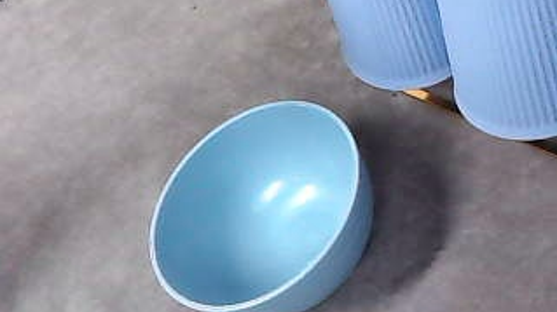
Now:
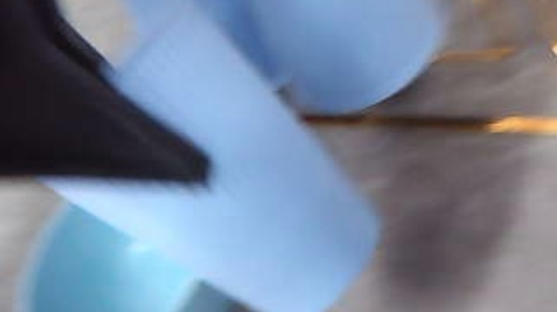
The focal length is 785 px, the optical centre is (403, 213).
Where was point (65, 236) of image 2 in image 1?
[206, 162]
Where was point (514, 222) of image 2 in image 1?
out of view
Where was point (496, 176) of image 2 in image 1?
out of view
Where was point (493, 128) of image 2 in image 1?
out of view
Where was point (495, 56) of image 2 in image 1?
out of view
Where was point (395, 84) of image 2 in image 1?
out of view
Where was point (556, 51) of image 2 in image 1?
out of view
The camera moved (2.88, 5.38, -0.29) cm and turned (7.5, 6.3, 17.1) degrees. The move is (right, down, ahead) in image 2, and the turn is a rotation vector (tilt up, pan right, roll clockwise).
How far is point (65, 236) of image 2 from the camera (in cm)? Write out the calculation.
Same point in image 1: (206, 162)
Lens distortion: small
With the camera's turn undone = (206, 162) rotated by (-7.5, -6.3, -17.1) degrees = (120, 339)
Shift in y = 339 - 236 = 103 px
Pixels from centre = 339 - 213 = 126 px
Depth = (focal length * move down - pixels from centre * move ahead) / shift = (785 * 5.38 - 126 * (-0.29)) / 103 = (4223.3 - (-36.54)) / 103 = 4259.84 / 103 = 41.4 cm
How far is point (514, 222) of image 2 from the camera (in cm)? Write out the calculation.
Same point in image 1: out of view, so can't triangulate
Depth ≈ 34.9 cm
